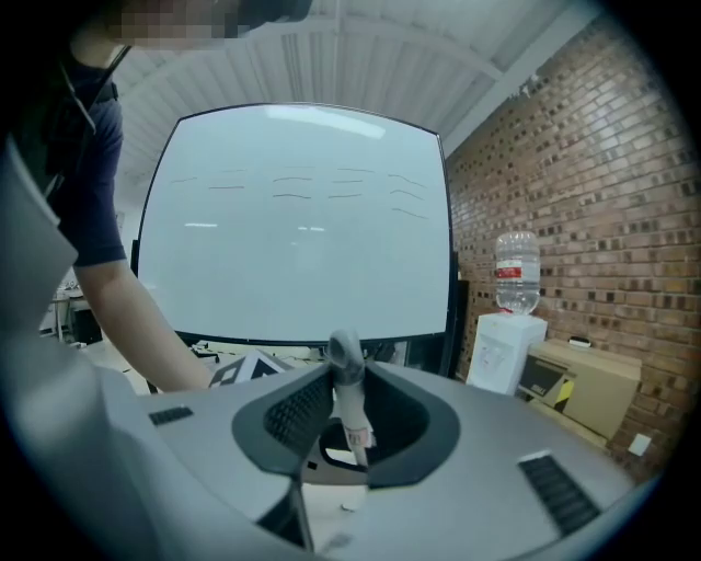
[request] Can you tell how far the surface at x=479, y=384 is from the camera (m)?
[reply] 0.713 meters.
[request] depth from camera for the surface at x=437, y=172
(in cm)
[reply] 57.0 centimeters.
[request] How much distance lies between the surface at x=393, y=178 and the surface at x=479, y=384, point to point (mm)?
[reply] 1174 millimeters.
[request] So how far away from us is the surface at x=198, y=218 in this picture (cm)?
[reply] 41.4 centimeters.
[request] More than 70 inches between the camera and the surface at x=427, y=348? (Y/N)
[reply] N.
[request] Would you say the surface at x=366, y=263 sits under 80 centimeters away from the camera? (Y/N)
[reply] Y.
